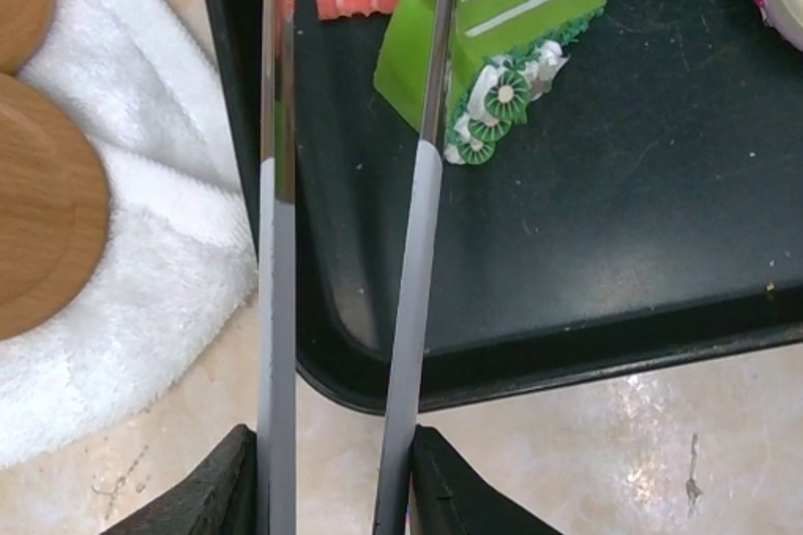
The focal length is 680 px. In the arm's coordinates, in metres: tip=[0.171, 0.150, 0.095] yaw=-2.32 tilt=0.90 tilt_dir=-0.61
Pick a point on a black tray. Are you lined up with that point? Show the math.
Black tray: at (737, 201)
Where the gripper would land, going straight down: (380, 414)
Gap right in the picture ≈ 0.110 m
Gap up in the picture ≈ 0.067 m
Picture right, in the arm's axes = (cos(yaw), sin(yaw)) = (cos(-2.32), sin(-2.32)) = (-0.681, -0.732)
Picture up, in the arm's axes = (-sin(yaw), cos(yaw)) = (0.732, -0.681)
Move = gap right × picture right + gap up × picture up = 0.110 × (-0.681, -0.732) + 0.067 × (0.732, -0.681) = (-0.026, -0.126) m
Goal = tip + move = (0.171, 0.150) + (-0.026, -0.126) = (0.145, 0.024) m
Distance to move = √((-0.026)² + (-0.126)²) = 0.129 m
Lined up (within 0.02 m)? 0.129 ≥ 0.02, so no
